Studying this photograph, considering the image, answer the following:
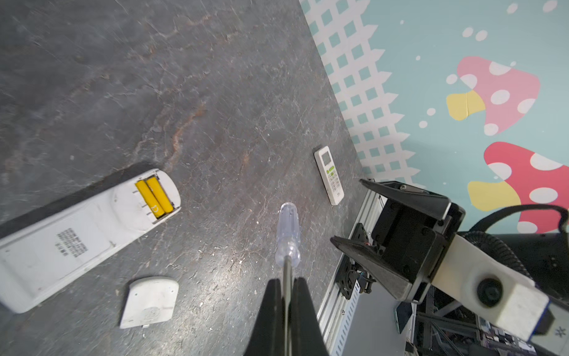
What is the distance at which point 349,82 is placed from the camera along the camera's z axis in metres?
0.649

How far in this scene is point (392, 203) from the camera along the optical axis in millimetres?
241

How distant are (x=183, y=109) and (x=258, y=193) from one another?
16.9 cm

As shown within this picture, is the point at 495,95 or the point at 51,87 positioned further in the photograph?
the point at 495,95

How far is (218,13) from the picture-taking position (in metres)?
0.359

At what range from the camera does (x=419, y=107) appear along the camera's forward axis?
22.92 inches

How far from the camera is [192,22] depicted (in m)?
0.320

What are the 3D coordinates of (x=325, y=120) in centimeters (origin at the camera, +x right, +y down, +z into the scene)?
(11.5, -15.2, 57.9)

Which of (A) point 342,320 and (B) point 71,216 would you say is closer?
(B) point 71,216

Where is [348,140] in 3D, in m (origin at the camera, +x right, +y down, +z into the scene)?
(0.206, -0.114, 0.668)

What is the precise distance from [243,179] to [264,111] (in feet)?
0.463

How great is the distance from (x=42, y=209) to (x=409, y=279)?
34.6 centimetres

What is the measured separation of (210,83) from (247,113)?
0.076m

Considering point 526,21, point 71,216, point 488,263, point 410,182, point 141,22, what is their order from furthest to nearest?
point 410,182 → point 526,21 → point 141,22 → point 71,216 → point 488,263

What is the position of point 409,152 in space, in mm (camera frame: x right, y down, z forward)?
(398, -76, 655)

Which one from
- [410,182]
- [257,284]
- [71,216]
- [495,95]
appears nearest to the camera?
[71,216]

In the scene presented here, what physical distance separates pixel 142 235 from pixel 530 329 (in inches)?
12.89

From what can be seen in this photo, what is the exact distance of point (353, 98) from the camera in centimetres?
66.7

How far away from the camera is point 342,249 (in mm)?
198

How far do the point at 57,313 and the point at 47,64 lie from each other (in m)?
0.217

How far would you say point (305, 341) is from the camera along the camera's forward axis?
0.204 feet

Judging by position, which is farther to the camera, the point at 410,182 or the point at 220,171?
the point at 410,182

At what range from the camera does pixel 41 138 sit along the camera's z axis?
0.629ft
